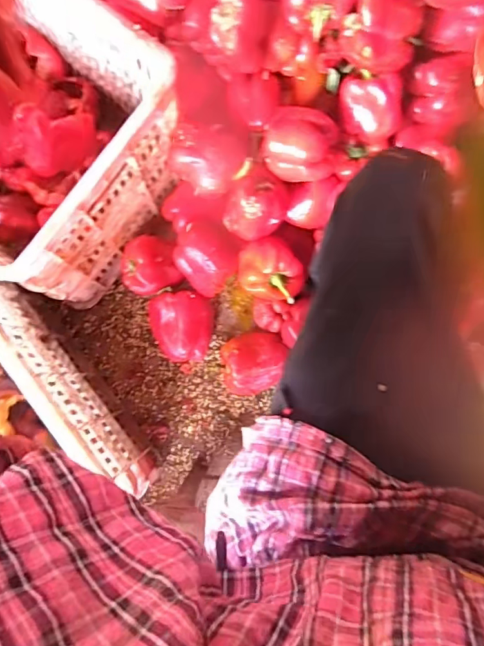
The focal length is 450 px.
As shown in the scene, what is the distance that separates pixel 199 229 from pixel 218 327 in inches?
7.31

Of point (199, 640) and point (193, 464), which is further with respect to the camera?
point (193, 464)

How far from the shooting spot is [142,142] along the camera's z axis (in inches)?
24.83

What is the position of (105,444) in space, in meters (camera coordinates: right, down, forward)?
(-0.193, 0.172, 0.645)

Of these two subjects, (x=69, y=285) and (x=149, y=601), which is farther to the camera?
(x=69, y=285)

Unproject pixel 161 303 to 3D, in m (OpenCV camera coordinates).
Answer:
(-0.138, -0.032, 0.784)

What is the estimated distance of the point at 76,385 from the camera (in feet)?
2.328

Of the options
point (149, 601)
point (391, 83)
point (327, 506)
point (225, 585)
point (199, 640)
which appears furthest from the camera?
point (391, 83)

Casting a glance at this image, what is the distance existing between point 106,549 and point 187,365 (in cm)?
61.1

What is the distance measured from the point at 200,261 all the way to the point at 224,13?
0.333m

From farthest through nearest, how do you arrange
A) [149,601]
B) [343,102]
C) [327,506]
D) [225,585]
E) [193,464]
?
[193,464], [343,102], [327,506], [225,585], [149,601]

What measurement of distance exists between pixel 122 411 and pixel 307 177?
1.657 feet

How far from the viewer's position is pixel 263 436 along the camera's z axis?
1.321 ft

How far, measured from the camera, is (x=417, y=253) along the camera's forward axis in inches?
15.07

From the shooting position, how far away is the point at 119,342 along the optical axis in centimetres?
84.4

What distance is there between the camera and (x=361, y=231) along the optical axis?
39.2cm

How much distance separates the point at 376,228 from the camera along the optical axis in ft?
1.268

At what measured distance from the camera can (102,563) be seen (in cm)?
21.9

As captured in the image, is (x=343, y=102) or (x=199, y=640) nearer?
(x=199, y=640)

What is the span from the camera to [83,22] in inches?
25.25

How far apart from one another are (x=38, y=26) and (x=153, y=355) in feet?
1.827

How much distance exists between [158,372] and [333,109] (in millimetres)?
530

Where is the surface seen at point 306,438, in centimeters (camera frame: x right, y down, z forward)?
(5.3, 9.5, 37.0)
